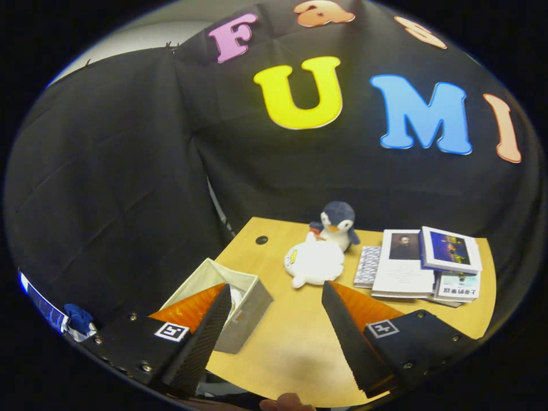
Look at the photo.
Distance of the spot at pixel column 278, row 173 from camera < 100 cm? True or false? True
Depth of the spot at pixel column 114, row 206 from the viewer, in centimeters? 67
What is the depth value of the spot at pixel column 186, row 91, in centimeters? 72
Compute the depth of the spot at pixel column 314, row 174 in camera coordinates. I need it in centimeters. 67
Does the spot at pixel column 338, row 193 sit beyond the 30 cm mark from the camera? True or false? True
